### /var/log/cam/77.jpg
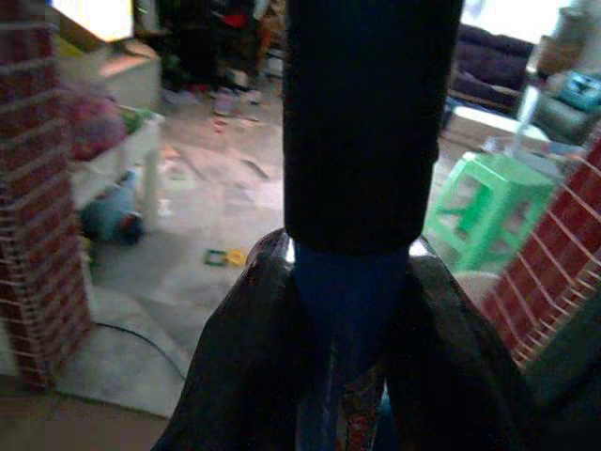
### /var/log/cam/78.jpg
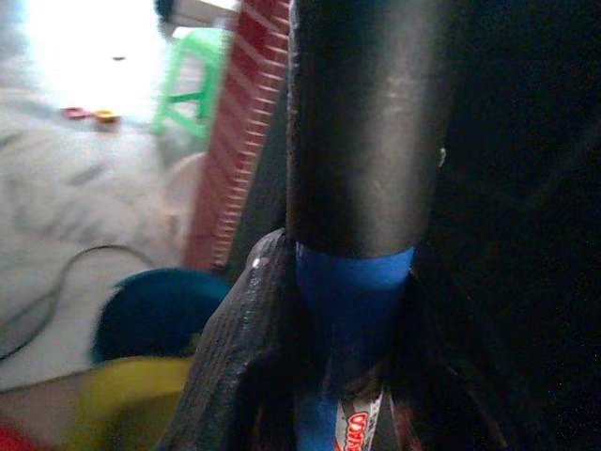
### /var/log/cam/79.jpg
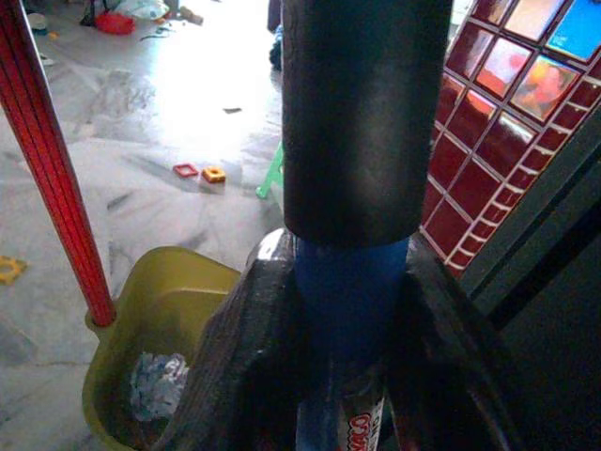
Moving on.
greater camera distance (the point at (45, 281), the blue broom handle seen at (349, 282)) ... the point at (45, 281)
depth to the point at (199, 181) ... 147 centimeters
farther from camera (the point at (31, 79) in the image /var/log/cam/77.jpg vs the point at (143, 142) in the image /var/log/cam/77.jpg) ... the point at (143, 142) in the image /var/log/cam/77.jpg
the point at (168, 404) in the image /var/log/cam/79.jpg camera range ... 53 centimeters
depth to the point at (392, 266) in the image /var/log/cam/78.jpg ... 6 centimeters
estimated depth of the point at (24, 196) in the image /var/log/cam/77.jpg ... 61 centimeters
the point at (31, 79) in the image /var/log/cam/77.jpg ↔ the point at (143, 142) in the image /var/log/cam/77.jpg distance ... 53 centimeters
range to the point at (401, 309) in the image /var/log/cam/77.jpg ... 7 centimeters
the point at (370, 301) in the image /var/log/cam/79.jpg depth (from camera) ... 7 centimeters
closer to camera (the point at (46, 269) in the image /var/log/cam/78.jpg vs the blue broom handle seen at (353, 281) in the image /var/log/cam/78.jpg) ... the blue broom handle seen at (353, 281) in the image /var/log/cam/78.jpg
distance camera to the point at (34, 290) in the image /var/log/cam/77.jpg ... 69 centimeters
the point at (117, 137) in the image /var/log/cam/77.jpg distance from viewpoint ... 95 centimeters
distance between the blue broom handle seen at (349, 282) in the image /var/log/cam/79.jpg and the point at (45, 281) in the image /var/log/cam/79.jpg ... 110 centimeters
